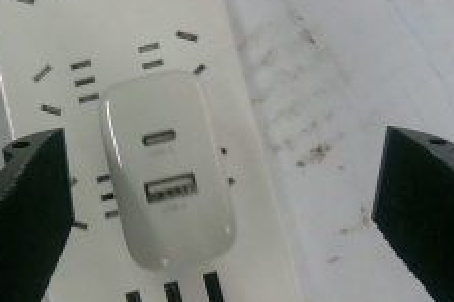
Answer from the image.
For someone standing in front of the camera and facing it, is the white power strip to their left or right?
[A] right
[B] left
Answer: [A] right
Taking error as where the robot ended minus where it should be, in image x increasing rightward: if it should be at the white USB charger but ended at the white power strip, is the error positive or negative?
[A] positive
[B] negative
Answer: [B] negative
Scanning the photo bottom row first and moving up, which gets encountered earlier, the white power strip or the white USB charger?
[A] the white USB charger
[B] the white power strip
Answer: [A] the white USB charger
